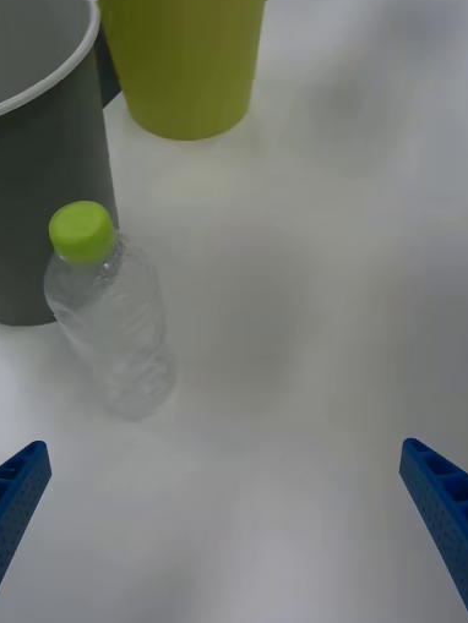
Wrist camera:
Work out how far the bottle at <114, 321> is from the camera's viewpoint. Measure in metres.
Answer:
The bottle at <114, 321> has a depth from the camera of 0.274 metres.
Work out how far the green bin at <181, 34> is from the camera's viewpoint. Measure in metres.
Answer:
The green bin at <181, 34> has a depth from the camera of 0.465 metres.
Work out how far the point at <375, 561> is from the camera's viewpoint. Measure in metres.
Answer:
The point at <375, 561> has a depth from the camera of 0.344 metres.
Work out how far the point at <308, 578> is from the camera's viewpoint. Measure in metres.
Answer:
The point at <308, 578> has a depth from the camera of 0.337 metres.
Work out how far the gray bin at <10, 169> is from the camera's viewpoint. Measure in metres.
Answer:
The gray bin at <10, 169> has a depth from the camera of 0.282 metres.
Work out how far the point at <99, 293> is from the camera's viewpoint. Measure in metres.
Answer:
The point at <99, 293> has a depth from the camera of 0.259 metres.
